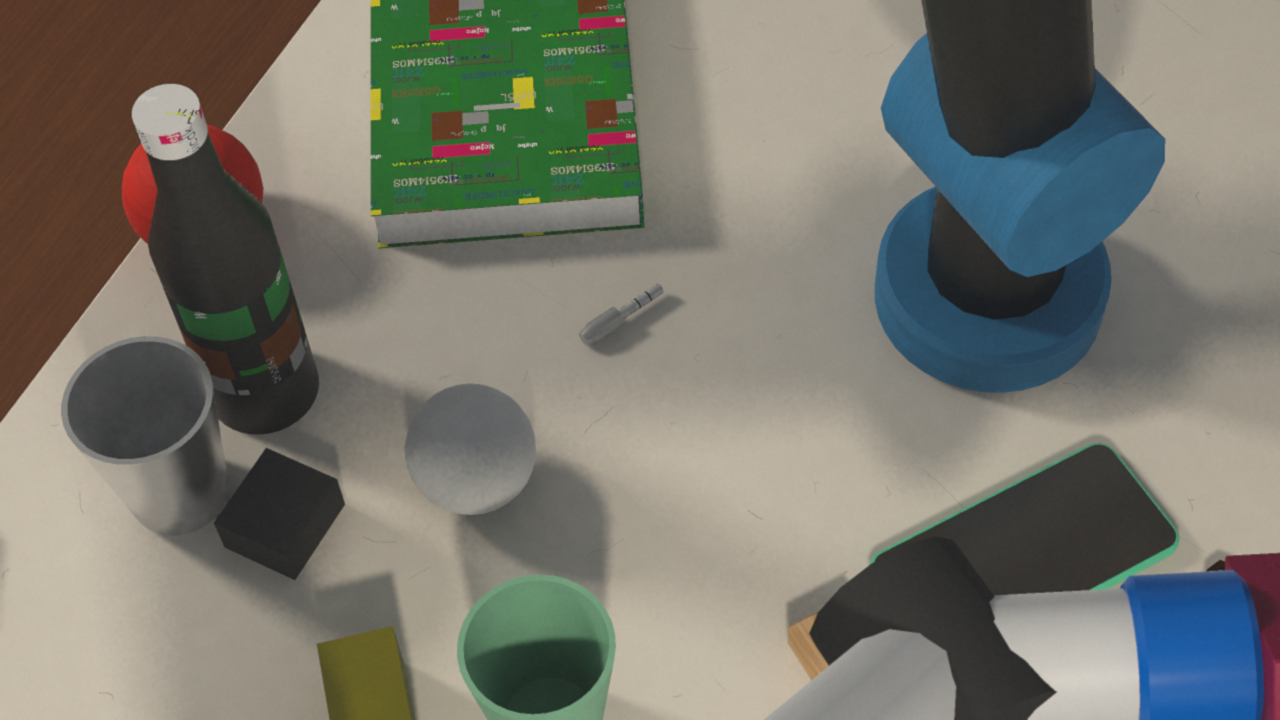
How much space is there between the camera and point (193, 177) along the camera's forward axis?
90.5 centimetres

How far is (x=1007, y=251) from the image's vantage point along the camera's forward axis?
942mm

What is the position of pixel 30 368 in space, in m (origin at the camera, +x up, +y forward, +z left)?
(-0.009, 2.141, 0.654)

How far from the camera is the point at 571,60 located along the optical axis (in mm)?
1159

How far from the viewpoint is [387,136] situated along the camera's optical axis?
3.714 feet

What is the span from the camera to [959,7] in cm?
83.2

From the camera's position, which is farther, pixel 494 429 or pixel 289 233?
pixel 289 233

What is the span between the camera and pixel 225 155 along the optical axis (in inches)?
42.71

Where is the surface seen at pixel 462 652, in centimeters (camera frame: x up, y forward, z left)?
(-13.1, 89.4, 8.0)

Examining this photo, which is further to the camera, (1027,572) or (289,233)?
(289,233)

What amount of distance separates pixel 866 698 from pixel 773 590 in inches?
12.95

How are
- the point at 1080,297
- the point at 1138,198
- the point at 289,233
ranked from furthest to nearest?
1. the point at 289,233
2. the point at 1080,297
3. the point at 1138,198

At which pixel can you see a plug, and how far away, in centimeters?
(616, 317), 108.3 centimeters

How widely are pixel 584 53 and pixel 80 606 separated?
422mm

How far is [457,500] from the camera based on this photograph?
39.10 inches

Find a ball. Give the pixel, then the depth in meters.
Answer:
(470, 449), 0.982 meters

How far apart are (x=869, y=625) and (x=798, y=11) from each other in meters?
0.583

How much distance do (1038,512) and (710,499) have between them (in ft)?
0.549

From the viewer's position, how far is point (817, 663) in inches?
37.77
